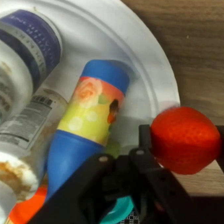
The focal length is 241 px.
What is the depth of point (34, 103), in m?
0.167
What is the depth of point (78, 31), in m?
0.160
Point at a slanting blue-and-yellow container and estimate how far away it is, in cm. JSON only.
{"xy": [92, 109], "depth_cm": 14.4}
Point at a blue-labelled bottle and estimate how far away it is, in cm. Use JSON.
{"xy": [23, 44], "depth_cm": 12.1}
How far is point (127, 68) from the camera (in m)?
0.170
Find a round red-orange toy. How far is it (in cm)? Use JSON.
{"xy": [185, 148], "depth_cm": 14.9}
